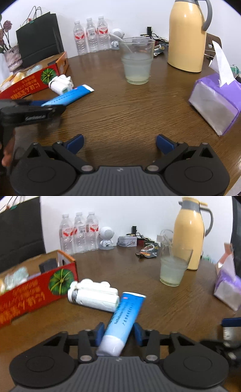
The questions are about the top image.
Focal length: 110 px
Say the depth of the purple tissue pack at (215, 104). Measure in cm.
13.2

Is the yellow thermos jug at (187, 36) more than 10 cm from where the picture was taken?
yes

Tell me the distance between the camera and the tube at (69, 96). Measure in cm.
23.1

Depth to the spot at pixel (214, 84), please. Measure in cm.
13.8

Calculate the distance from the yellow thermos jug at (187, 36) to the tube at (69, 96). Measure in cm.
36.6

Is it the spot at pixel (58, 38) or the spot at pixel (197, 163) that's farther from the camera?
spot at pixel (58, 38)

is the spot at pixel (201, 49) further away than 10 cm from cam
yes

